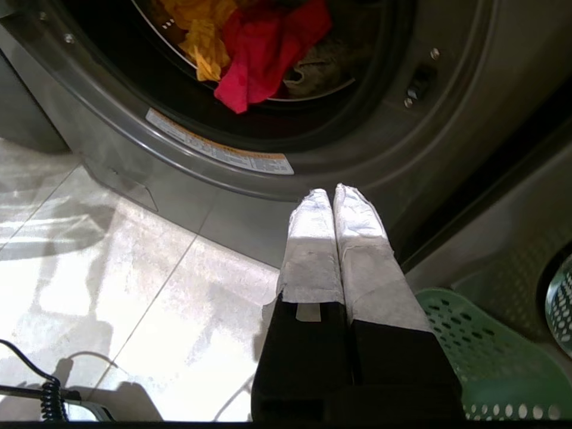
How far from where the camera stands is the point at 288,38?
57.3 cm

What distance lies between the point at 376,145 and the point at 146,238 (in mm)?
580

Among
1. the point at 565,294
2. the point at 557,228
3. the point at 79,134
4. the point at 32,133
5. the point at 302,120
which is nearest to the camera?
the point at 557,228

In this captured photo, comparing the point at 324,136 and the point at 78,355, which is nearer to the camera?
the point at 324,136

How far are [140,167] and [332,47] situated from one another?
1.220 feet

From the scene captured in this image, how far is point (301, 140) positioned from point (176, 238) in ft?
1.51

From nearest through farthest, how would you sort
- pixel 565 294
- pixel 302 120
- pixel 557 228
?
pixel 557 228 < pixel 565 294 < pixel 302 120

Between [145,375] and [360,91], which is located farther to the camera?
[145,375]

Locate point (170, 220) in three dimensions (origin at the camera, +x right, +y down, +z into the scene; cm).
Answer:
(-24.5, 1.2, 83.2)

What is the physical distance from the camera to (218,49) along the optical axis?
0.60 metres

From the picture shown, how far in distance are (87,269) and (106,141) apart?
0.987 ft

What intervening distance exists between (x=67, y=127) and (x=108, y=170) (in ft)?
0.36

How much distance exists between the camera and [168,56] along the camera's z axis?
57.3 centimetres

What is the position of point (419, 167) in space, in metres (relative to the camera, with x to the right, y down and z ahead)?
(0.140, -0.050, 0.399)

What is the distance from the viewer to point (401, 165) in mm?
413

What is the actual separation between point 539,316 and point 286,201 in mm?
365

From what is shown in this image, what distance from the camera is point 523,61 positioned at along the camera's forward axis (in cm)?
26.4

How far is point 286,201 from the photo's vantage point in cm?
56.9

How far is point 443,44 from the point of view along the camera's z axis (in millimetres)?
318

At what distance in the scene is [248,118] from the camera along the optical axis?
555mm

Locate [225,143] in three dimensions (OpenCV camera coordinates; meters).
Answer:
(-0.086, -0.102, 0.554)

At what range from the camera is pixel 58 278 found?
779 millimetres

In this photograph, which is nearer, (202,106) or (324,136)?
(324,136)
